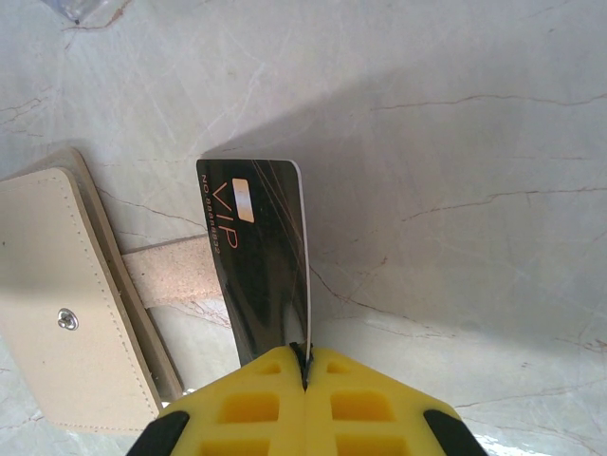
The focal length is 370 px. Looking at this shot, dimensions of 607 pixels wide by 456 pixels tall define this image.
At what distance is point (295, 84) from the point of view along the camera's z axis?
0.10 metres

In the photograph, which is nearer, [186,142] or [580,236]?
[580,236]

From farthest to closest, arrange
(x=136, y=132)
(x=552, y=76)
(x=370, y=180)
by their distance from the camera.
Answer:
(x=136, y=132) > (x=370, y=180) > (x=552, y=76)

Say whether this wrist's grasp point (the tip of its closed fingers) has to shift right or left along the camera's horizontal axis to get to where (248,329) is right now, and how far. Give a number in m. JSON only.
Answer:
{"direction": "left", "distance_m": 0.017}

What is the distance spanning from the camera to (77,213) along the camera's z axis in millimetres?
117

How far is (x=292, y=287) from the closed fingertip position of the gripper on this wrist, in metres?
0.02

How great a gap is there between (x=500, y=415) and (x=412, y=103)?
91mm

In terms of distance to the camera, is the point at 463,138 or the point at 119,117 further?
the point at 119,117

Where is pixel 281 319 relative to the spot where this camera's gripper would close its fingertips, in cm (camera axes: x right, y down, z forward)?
(-0.6, -1.0, 1.1)

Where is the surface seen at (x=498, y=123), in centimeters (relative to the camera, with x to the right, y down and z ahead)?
(4.5, -2.4, 8.4)

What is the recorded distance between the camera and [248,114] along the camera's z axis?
4.08 inches

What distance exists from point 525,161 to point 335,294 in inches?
2.38

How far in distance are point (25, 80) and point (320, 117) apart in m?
0.11

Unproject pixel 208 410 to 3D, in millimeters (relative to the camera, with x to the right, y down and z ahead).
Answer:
(-16, 31, 64)

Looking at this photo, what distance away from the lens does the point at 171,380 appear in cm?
14.5

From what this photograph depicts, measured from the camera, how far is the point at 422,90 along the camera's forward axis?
0.285 feet

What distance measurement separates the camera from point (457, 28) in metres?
0.08

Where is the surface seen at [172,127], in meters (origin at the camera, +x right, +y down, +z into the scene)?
(-0.039, -0.031, 0.113)

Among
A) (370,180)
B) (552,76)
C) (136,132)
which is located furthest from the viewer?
(136,132)

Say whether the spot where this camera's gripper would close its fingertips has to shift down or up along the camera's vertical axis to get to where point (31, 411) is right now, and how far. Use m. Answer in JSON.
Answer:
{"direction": "down", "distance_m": 0.063}

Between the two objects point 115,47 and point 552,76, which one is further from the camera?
point 115,47

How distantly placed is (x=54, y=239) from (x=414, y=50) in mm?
124

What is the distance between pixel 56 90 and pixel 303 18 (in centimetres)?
9.0

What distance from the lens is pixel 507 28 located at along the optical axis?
0.08 metres

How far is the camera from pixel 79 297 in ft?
0.43

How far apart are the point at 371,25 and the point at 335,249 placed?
0.189 feet

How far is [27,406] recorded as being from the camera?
197mm
